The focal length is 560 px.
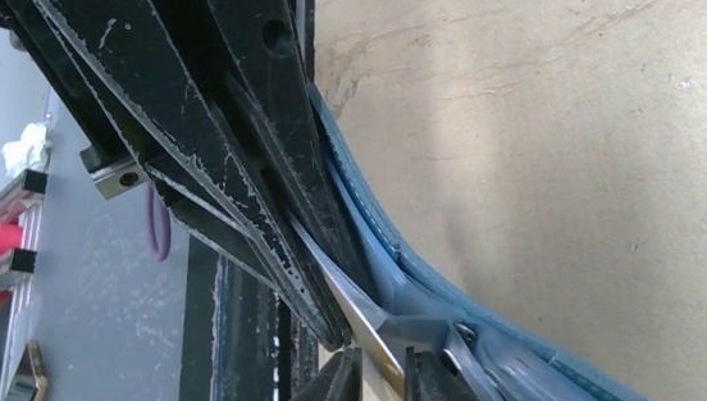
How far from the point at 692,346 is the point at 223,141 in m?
0.17

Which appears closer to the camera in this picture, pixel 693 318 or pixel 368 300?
pixel 368 300

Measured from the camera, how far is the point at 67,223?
682mm

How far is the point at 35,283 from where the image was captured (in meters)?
0.72

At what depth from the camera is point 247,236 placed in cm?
15.7

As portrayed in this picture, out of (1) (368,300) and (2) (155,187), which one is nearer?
(1) (368,300)

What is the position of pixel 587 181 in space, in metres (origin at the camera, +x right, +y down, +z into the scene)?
(0.097, -0.008, 0.225)

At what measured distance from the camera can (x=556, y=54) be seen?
0.25 m

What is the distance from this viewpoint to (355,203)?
0.496ft

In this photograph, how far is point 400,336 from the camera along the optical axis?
13.2 cm

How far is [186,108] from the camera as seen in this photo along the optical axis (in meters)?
0.14

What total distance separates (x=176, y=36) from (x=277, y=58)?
0.079ft

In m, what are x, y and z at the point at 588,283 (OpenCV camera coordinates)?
(0.094, 0.033, 0.213)

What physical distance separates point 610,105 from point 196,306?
0.32 m

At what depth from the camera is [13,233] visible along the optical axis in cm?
82.5

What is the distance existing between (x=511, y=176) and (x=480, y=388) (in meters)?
0.15

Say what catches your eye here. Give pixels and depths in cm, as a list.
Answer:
- blue holder (441, 297): 13.8 cm
- credit card (364, 310): 13.7 cm

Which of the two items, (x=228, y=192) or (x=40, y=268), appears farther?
(x=40, y=268)
